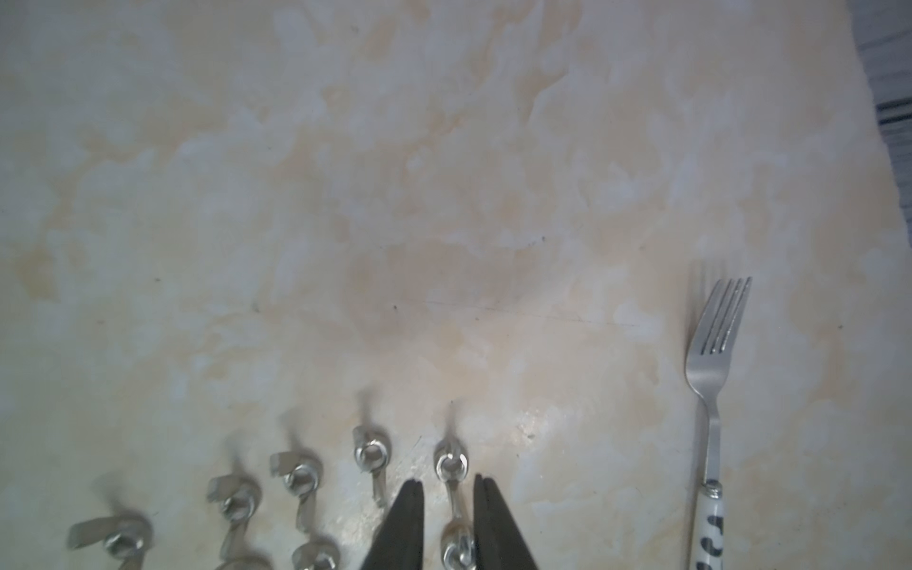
**Horizontal alignment with the fork near (707, 363) requires moving which way, left or right? Use a full sentence.**
To reach the fork near (707, 363), the hand has to go right.

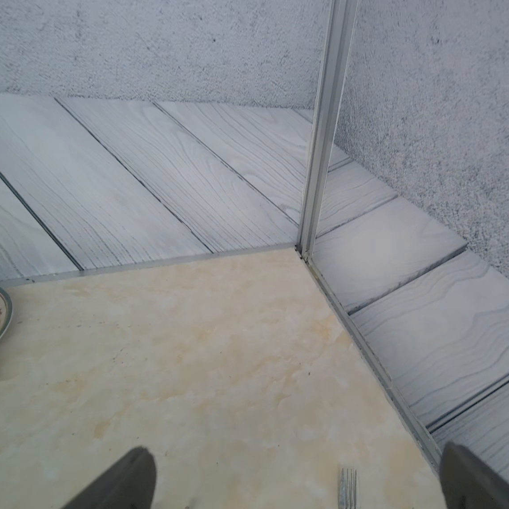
**Horizontal alignment with the fork near (347, 478) requires moving which way, left or right? Use a full sentence.**
To reach the fork near (347, 478), the hand has to go right.

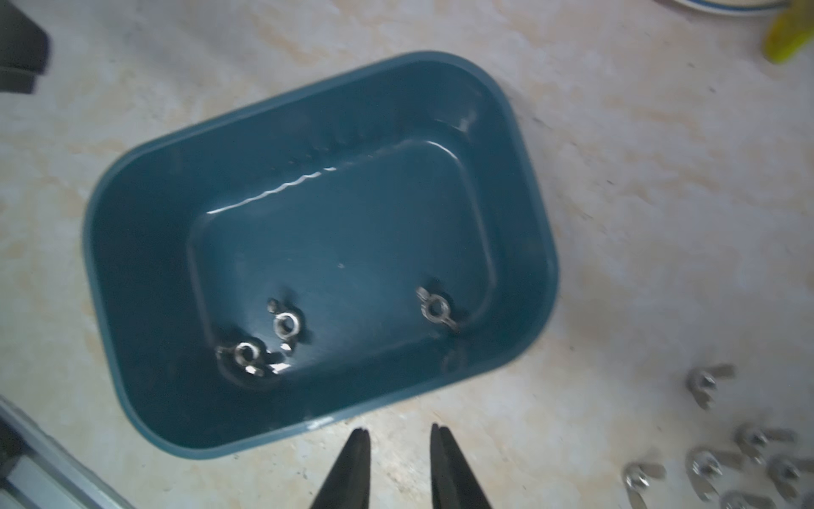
**Horizontal alignment with the glossy storage box near (354, 191) requires moving which way, left or right? Use a full sentence.**
To reach the glossy storage box near (354, 191), the hand has to go left.

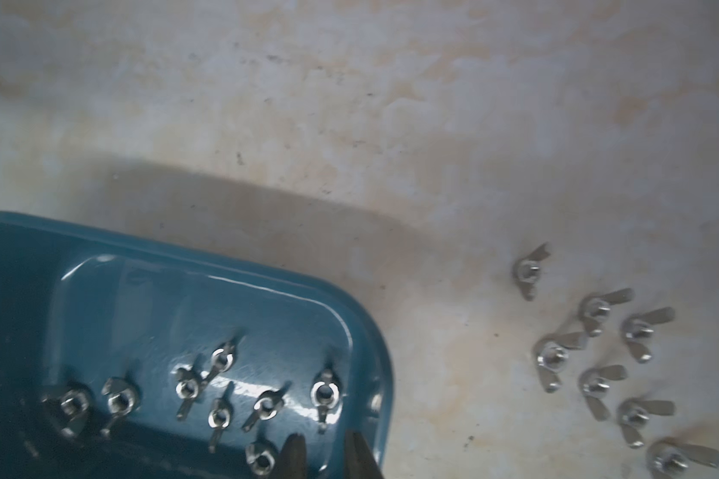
**Horizontal alignment with the glossy storage box near (52, 303) requires moving which way, left or right? Use a full sentence.**
To reach the glossy storage box near (52, 303), the hand has to go left.

